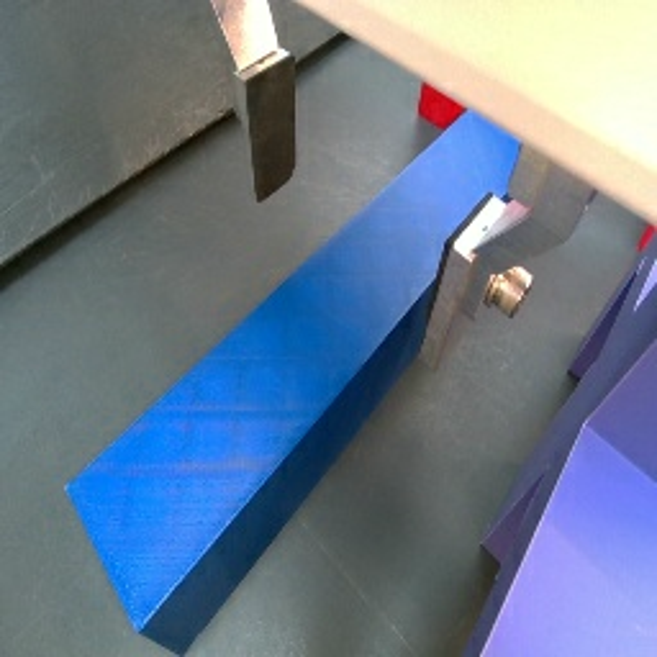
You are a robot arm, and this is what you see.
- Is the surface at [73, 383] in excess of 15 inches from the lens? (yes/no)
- No.
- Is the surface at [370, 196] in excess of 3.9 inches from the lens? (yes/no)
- Yes.
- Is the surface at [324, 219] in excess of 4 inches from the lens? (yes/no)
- Yes.
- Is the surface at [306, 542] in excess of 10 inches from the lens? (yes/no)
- No.
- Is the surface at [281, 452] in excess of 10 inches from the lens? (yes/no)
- No.
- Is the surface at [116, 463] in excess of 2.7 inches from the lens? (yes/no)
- Yes.
